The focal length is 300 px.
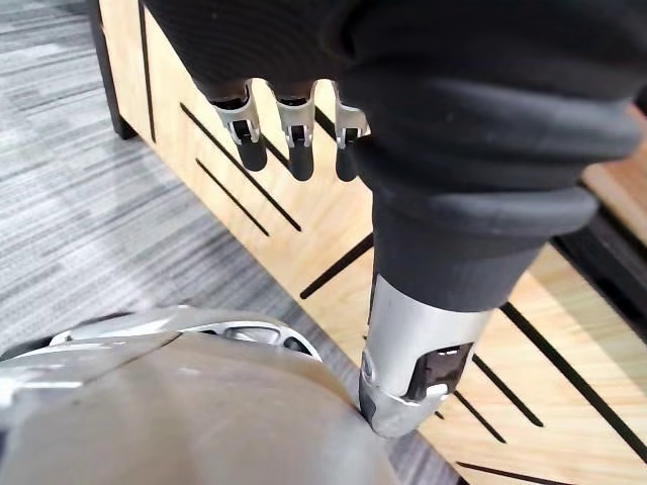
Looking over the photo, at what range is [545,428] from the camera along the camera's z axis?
0.40 metres

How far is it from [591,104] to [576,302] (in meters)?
0.30

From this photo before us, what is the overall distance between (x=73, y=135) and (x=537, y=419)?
3.303ft

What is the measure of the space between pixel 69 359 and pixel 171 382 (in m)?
0.06

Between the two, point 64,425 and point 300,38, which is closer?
point 300,38

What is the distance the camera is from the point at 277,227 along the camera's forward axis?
53.3cm

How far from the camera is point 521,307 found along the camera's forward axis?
31.4cm

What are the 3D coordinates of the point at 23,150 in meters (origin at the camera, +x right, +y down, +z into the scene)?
(-0.638, -0.209, 0.626)

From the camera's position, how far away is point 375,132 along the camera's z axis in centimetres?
6.1

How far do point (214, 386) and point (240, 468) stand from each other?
0.05 meters

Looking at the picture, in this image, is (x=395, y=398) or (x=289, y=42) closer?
(x=289, y=42)

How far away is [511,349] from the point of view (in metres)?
0.36

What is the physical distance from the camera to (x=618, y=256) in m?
0.23

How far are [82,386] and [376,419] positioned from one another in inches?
4.94

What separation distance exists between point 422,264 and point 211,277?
26.13 inches

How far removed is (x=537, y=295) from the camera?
11.66 inches

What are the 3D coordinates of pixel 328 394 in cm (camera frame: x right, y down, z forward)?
(-0.2, 6.6, 14.2)

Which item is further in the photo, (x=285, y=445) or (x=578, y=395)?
(x=578, y=395)

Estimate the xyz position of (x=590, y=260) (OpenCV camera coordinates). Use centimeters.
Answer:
(20.9, 0.7, 24.8)

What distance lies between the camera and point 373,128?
61 mm

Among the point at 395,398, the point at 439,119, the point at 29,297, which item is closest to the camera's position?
the point at 439,119

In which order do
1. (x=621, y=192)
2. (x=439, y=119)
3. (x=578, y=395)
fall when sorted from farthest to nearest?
(x=578, y=395) → (x=621, y=192) → (x=439, y=119)

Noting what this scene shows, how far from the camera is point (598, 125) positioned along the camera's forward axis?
0.05m
